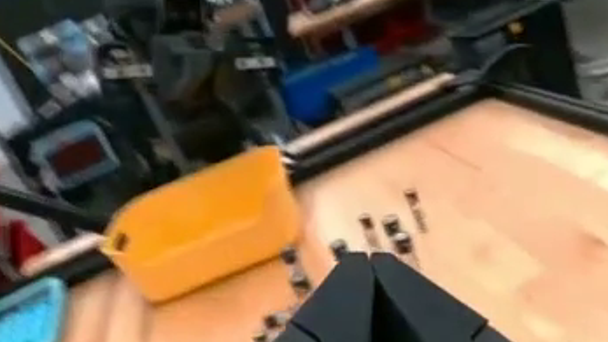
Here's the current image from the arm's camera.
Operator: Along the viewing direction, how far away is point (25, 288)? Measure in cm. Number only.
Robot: 72.1
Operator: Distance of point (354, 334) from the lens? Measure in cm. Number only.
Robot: 7.1
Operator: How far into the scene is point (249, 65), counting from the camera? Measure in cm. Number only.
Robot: 58.1
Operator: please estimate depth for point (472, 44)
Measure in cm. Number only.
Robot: 242.1
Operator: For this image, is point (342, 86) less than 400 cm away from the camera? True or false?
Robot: True.
